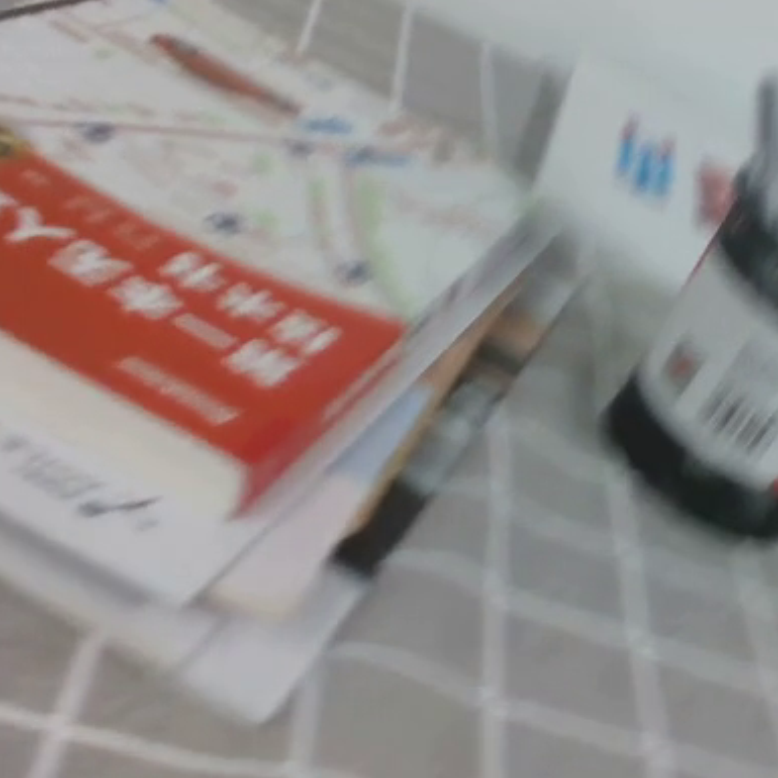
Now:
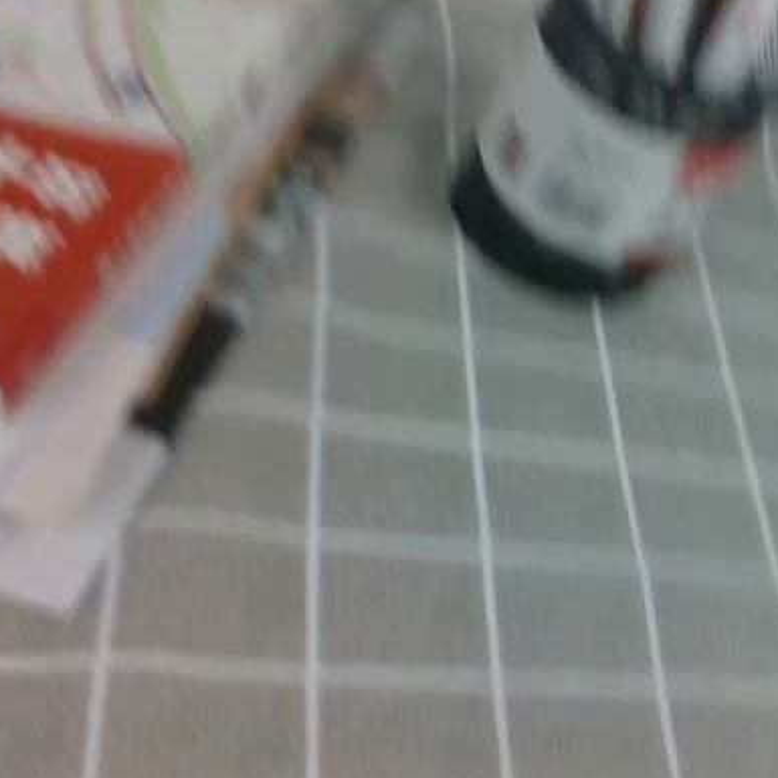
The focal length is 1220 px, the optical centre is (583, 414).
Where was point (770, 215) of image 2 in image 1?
out of view
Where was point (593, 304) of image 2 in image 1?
[736, 540]
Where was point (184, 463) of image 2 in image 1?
[376, 609]
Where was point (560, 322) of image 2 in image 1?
[708, 550]
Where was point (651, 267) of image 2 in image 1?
out of view
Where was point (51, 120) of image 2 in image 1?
[297, 284]
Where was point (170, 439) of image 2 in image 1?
[368, 581]
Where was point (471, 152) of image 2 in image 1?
[627, 388]
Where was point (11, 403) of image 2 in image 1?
[244, 507]
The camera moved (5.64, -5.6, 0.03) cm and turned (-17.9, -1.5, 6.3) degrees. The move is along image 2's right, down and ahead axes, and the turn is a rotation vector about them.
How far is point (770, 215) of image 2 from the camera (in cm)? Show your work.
Same point in image 1: out of view, so can't triangulate
Estimated depth ≈ 47.9 cm
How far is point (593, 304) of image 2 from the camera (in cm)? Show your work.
Same point in image 1: (736, 540)
Lens distortion: small
Without the rotation = (736, 540) rotated by (17.9, 1.5, -6.3) degrees = (764, 135)
Shift in x = 764 − 593 = 171 px
Pixels from centre = 764 − 583 = 181 px
Depth = (focal length × move right − pixels from centre × move ahead) / shift = (1220 × 5.64 − 181 × 0.03) / 171 = (6880.8 − 5.43) / 171 = 6875.37 / 171 = 40.2 cm
